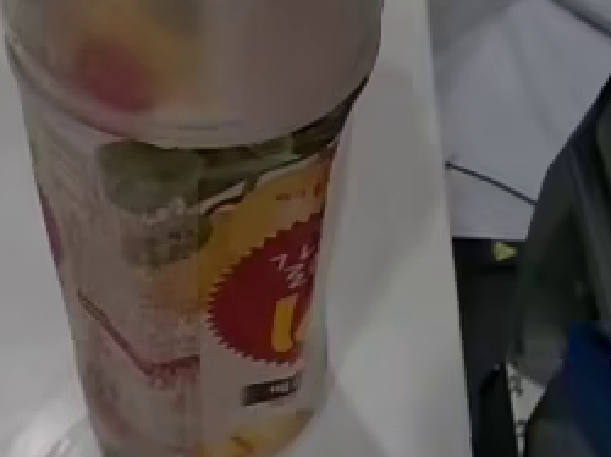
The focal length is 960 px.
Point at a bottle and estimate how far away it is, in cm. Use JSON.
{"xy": [191, 23], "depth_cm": 14.5}
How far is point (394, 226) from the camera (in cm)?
31.6
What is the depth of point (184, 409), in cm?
22.4
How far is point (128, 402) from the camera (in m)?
0.231
